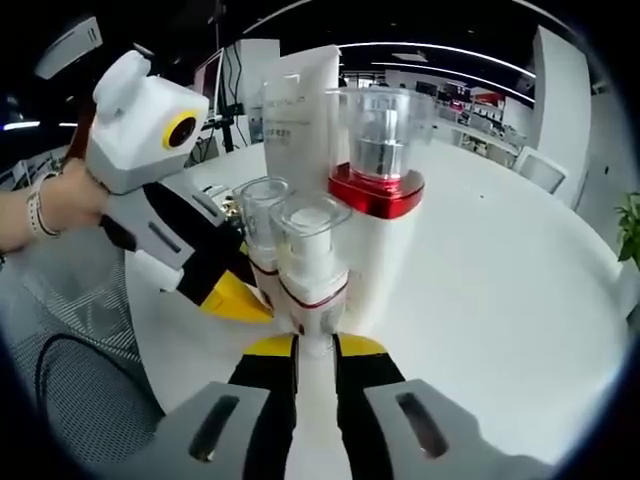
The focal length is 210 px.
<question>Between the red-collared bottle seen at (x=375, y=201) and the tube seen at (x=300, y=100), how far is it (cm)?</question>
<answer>about 5.9 centimeters</answer>
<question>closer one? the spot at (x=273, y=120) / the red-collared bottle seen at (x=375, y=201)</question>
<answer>the red-collared bottle seen at (x=375, y=201)</answer>
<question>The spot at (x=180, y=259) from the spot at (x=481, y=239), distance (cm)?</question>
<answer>about 34.8 centimeters</answer>
